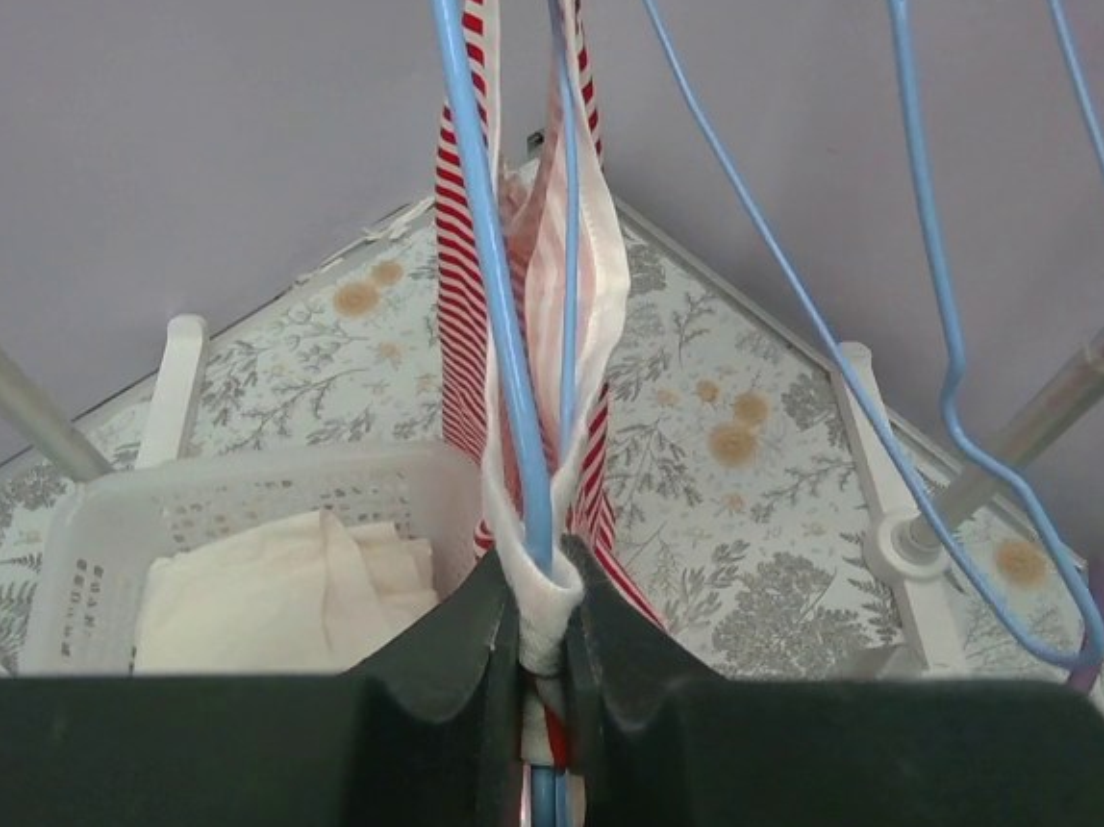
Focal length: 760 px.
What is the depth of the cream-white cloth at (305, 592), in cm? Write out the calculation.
Actual size ≈ 18.9 cm
Opposite edges: (145, 592), (433, 592)
Size in pixels = 433 - 145 = 288 px
Depth = focal length × actual size / size in pixels = 760 × 18.9 / 288 = 49.9 cm
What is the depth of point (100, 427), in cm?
61.0
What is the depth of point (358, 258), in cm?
71.0
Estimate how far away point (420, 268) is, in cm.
70.2
